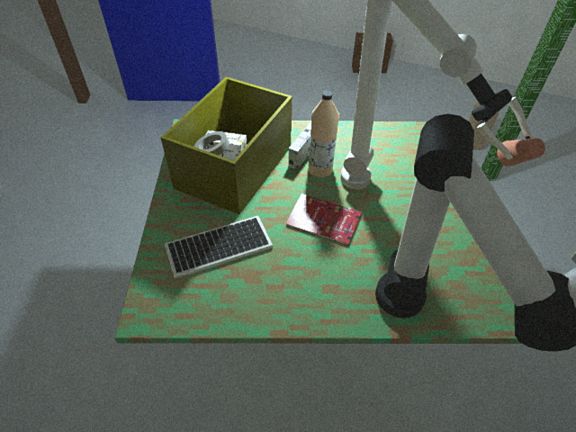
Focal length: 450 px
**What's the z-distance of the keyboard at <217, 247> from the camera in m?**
Approximately 1.34m

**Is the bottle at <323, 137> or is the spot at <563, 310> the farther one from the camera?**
The bottle at <323, 137>

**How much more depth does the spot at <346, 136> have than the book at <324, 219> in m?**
Approximately 0.29m

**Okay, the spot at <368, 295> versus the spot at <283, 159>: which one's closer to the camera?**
The spot at <368, 295>

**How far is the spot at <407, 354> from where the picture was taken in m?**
Approximately 2.11m

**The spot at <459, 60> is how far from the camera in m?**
Approximately 1.15m

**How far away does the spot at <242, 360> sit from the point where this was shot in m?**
Approximately 2.07m

